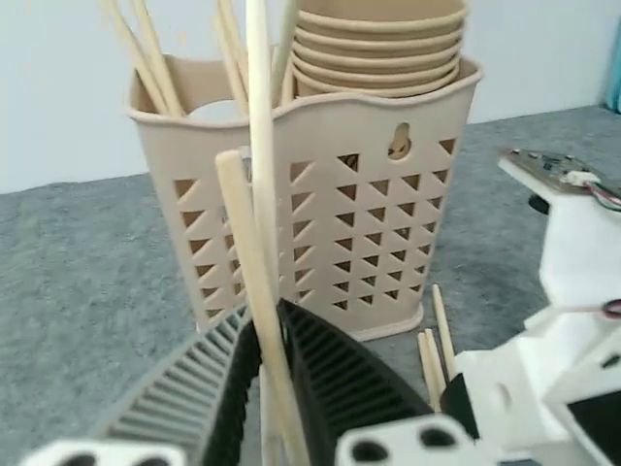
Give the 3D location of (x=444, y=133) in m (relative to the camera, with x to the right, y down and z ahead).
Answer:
(0.059, -0.044, 0.191)

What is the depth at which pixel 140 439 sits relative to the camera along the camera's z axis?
0.075 meters

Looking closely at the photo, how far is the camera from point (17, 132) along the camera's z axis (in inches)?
14.94

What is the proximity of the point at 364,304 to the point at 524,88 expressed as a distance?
377 millimetres

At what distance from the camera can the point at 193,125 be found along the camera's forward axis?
0.516 ft

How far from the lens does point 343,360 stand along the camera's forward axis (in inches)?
3.80

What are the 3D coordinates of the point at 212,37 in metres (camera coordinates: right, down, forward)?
(-0.082, -0.169, 0.376)

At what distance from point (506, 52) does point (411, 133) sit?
1.143ft

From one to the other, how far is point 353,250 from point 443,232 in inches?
6.08

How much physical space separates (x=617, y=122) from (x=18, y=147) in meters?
0.615

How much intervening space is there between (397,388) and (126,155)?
396 mm

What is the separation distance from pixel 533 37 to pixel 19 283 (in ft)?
1.706

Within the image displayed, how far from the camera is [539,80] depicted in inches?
19.22

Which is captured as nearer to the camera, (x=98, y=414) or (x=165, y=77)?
(x=165, y=77)

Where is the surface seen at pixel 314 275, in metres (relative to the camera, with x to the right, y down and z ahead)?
(0.003, 0.021, 0.224)

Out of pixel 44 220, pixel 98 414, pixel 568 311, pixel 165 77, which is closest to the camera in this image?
pixel 568 311

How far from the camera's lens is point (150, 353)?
0.873ft

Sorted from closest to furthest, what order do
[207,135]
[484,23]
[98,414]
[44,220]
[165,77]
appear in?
[207,135] < [165,77] < [98,414] < [44,220] < [484,23]

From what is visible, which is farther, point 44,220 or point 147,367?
point 44,220

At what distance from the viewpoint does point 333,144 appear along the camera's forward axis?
0.587 feet

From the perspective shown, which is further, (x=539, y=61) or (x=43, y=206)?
(x=539, y=61)

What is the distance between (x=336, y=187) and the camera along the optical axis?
0.635ft

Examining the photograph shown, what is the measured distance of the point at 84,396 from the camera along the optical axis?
9.65 inches
